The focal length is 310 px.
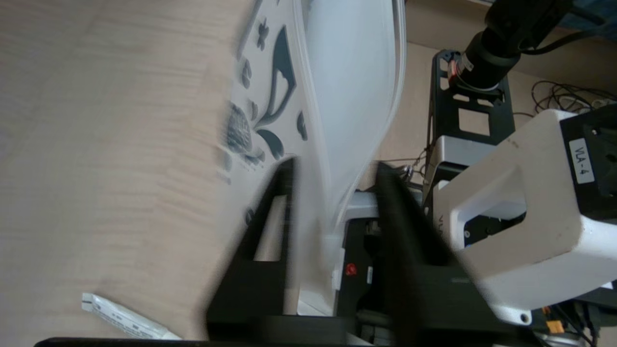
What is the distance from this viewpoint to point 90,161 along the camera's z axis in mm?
275

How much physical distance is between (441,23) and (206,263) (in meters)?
1.57

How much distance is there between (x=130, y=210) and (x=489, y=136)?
21.87 inches

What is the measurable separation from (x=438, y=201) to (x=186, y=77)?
1.269 feet

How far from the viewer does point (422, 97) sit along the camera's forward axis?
140.7 centimetres

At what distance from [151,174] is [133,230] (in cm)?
5.2

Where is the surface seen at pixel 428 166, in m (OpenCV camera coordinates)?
(0.208, -0.018, 0.549)

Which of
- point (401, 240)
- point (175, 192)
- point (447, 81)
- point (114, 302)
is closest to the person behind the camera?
point (401, 240)

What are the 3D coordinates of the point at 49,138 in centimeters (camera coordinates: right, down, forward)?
(-23.5, -3.5, 27.8)

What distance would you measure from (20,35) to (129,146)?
17.6 centimetres

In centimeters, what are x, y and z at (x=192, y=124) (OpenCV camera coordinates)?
(-11.7, -5.2, 31.0)

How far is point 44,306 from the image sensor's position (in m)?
0.22

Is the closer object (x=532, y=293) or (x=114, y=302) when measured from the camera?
(x=114, y=302)

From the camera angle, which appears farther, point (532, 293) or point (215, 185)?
point (532, 293)

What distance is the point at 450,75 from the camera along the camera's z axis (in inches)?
23.45

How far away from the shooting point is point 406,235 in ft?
0.30

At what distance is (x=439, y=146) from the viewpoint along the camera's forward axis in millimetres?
526

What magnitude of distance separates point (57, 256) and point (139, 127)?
0.13 meters

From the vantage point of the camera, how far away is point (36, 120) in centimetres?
28.3

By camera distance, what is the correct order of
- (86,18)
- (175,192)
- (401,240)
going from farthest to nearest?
(86,18) → (175,192) → (401,240)

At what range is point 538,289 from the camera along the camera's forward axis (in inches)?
13.23

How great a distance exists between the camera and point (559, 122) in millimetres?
273

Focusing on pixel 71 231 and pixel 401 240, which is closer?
pixel 401 240
